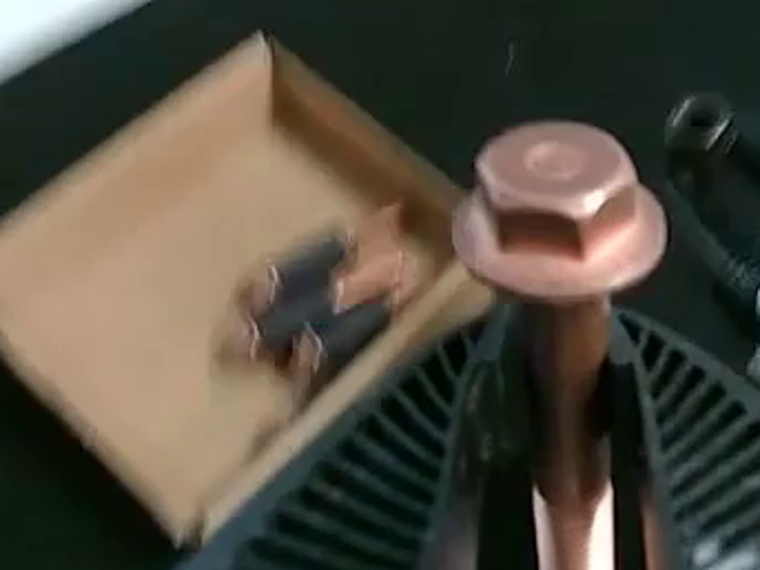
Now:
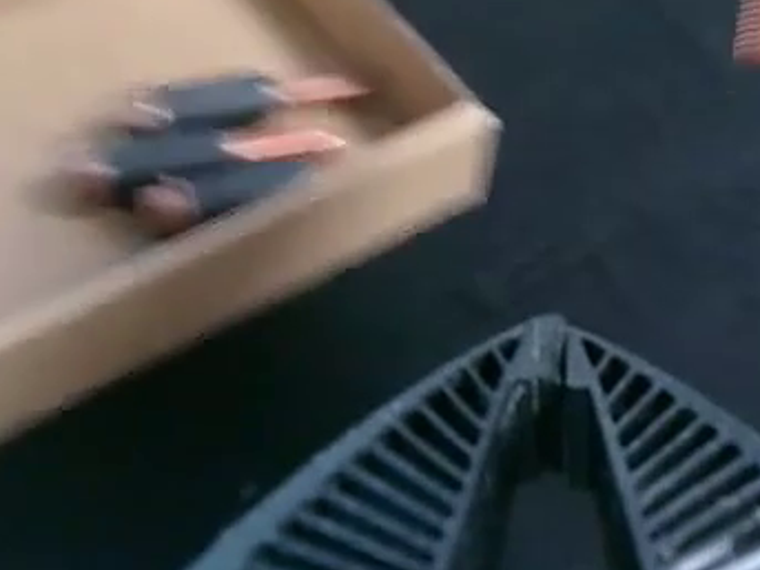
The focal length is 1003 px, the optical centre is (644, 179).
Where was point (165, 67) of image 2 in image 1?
[265, 233]
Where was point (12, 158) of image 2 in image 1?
[188, 338]
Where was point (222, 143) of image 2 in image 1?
[323, 285]
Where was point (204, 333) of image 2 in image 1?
hidden
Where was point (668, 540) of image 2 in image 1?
on the gripper
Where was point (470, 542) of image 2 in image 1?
on the gripper
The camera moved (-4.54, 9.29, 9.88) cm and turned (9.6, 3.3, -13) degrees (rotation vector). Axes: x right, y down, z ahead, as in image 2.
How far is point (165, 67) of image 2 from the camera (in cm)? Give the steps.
In image 1: (265, 233)
Lens distortion: small
Without the rotation = (265, 233) rotated by (-9.6, -3.3, 13) degrees = (169, 309)
Shift in y = 309 - 67 = 242 px
Pixels from centre = 309 - 179 = 130 px
Depth = (focal length · move down - pixels from centre · move ahead) / shift = (1003 · 9.29 - 130 · 9.88) / 242 = (9317.87 - 1284.4) / 242 = 8033.47 / 242 = 33.2 cm
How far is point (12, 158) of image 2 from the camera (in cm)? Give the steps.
In image 1: (188, 338)
Lens distortion: small
Without the rotation = (188, 338) rotated by (-9.6, -3.3, 13) degrees = (54, 400)
Shift in y = 400 - 158 = 242 px
Pixels from centre = 400 - 179 = 221 px
Depth = (focal length · move down - pixels from centre · move ahead) / shift = (1003 · 9.29 - 221 · 9.88) / 242 = (9317.87 - 2183.48) / 242 = 7134.39 / 242 = 29.5 cm
